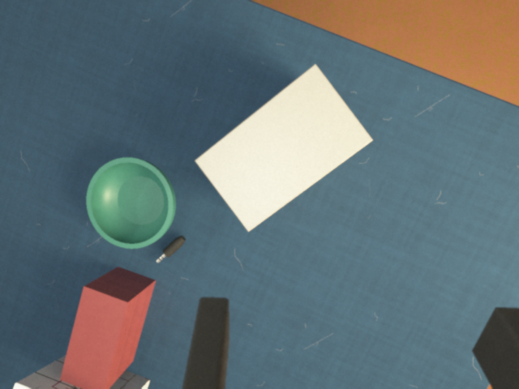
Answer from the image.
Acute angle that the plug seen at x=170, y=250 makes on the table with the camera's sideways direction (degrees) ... 42
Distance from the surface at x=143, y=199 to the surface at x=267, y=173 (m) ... 0.167
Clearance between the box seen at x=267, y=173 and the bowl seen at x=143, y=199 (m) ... 0.051
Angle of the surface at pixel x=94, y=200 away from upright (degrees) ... 10
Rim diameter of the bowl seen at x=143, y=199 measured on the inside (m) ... 0.080
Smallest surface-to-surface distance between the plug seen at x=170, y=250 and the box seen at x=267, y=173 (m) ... 0.081
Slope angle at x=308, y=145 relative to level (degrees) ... 0
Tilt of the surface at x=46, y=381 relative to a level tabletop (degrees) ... 78
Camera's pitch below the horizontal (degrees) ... 80
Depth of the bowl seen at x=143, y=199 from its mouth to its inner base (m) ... 0.025
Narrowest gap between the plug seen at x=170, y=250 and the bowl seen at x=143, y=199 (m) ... 0.015
